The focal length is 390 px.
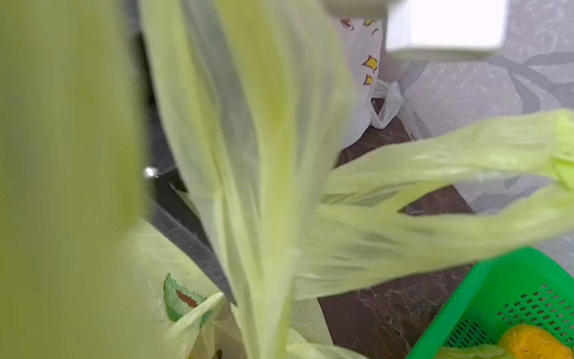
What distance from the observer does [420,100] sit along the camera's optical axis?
621mm

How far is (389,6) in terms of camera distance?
113 millimetres

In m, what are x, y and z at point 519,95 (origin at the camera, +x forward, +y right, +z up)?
(0.507, 0.287, 0.096)

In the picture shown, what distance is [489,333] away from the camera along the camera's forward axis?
461 millimetres

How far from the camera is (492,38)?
0.108 meters

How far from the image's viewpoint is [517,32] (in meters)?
0.489

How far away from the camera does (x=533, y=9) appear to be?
0.471 m

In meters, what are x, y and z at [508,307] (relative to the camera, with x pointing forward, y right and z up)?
(0.451, 0.249, -0.136)

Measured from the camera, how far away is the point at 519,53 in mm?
495

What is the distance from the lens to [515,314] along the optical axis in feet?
1.471

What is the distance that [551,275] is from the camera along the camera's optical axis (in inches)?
16.24
